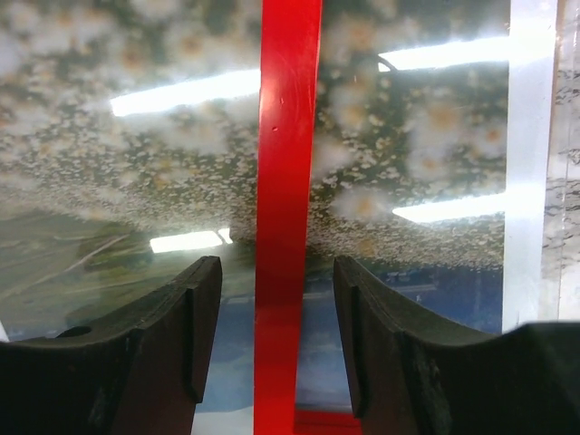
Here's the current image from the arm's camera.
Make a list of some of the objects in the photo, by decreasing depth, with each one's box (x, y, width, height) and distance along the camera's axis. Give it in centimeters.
1. white plastic strip: [502, 0, 55, 331]; 13.5 cm
2. red plastic strip: [254, 0, 68, 435]; 12.7 cm

